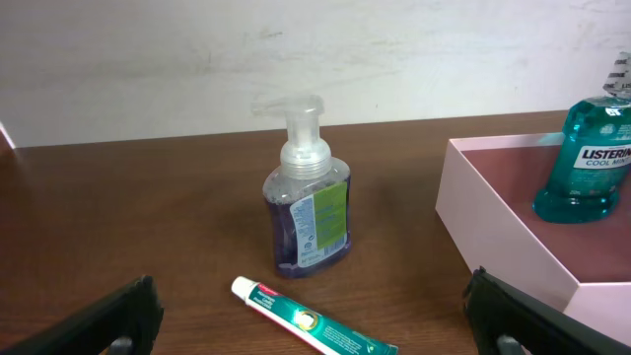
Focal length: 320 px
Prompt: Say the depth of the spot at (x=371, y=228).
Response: Estimated at 36.4 cm.

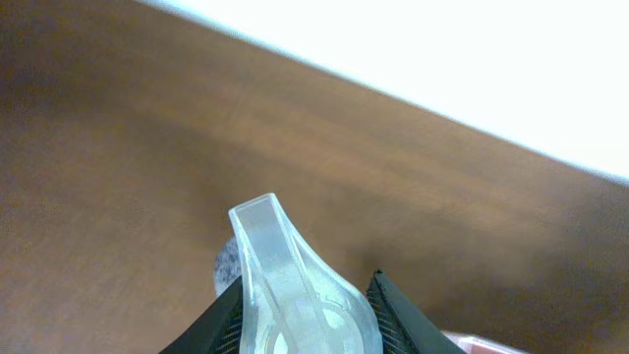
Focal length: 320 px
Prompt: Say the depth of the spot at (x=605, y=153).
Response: Estimated at 42.5 cm.

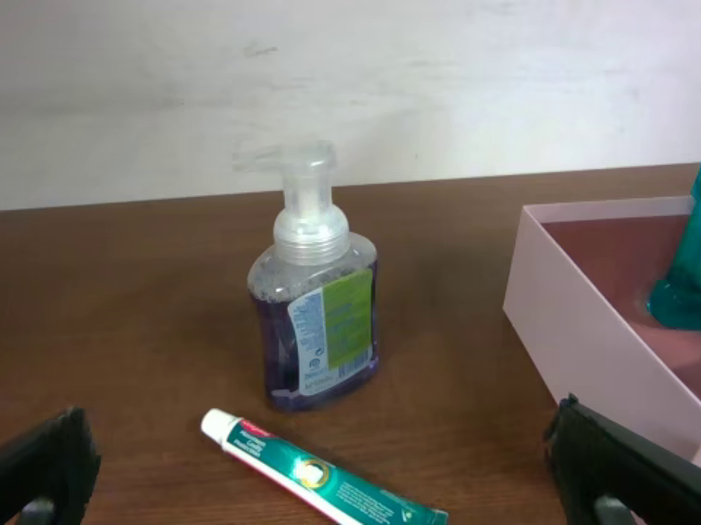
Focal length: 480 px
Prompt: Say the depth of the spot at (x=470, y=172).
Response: Estimated at 62.9 cm.

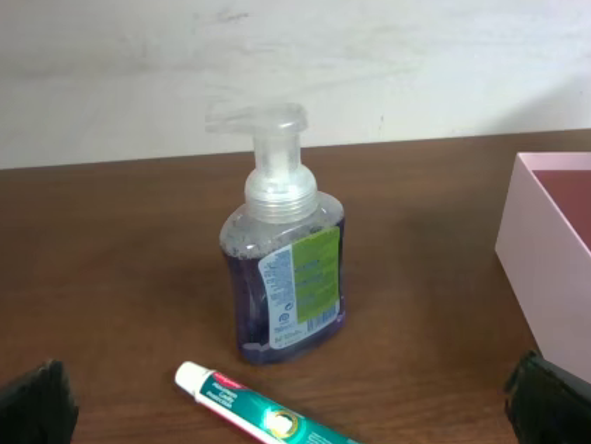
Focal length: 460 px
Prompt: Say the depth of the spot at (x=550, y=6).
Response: Estimated at 53.9 cm.

